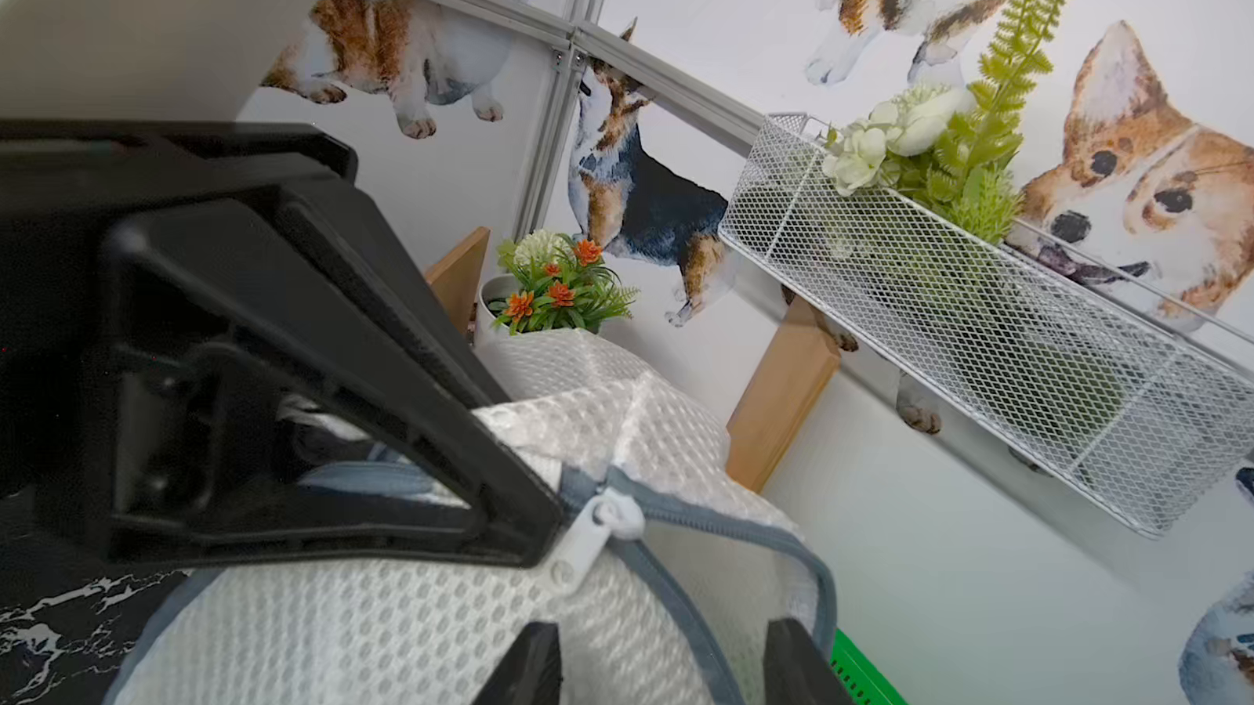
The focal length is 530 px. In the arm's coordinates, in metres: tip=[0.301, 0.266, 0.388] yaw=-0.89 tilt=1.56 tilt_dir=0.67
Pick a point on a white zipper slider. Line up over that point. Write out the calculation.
White zipper slider: pixel (598, 528)
Spot straight below the gripper: (639, 696)
Offset right in the picture ~ -0.017 m
Offset up in the picture ~ 0.017 m
Picture right, in the arm's axes = (cos(yaw), sin(yaw)) = (cos(-0.89), sin(-0.89)) = (0.629, -0.777)
Picture up, in the arm's axes = (-sin(yaw), cos(yaw)) = (0.777, 0.629)
Move = offset right * picture right + offset up * picture up = -0.017 * (0.629, -0.777) + 0.017 * (0.777, 0.629) = (0.003, 0.024) m
Goal = tip + move = (0.301, 0.266) + (0.003, 0.024) = (0.304, 0.290) m
Distance to move = sqrt(0.003**2 + 0.024**2) = 0.024 m
Lined up already (within 0.02 m)? 0.024 >= 0.02, so no
